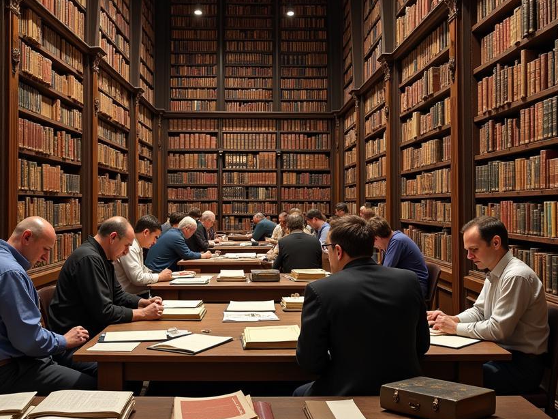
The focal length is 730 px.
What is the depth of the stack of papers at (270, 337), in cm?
298.0
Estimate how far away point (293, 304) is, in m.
3.90
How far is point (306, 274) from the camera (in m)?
5.08
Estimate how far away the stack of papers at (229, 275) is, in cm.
529.7
